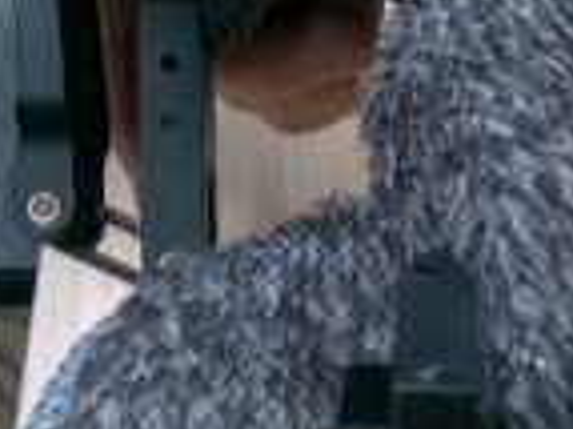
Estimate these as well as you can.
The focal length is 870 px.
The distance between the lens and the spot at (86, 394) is 9.7 cm.
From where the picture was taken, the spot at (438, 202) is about 9.4 cm away.
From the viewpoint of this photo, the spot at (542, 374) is 8.0 cm away.
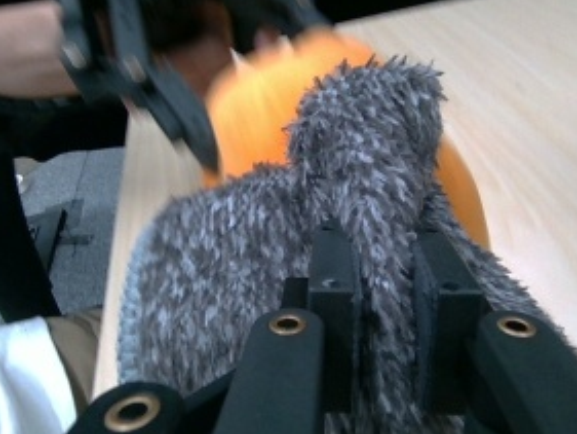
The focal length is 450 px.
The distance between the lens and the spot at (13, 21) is 28.0 cm.
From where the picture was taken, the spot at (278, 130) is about 14.5 cm away.
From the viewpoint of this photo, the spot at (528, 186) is 28.0 cm away.
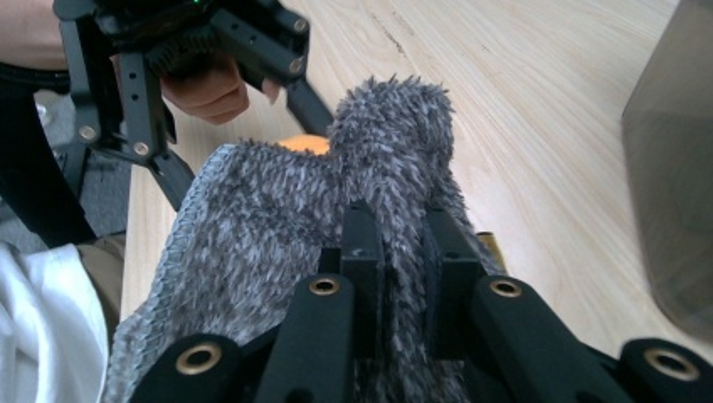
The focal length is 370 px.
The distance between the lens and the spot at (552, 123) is 29.7 cm.
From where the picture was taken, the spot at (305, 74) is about 17.6 cm away.
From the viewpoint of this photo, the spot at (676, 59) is 22.4 cm away.
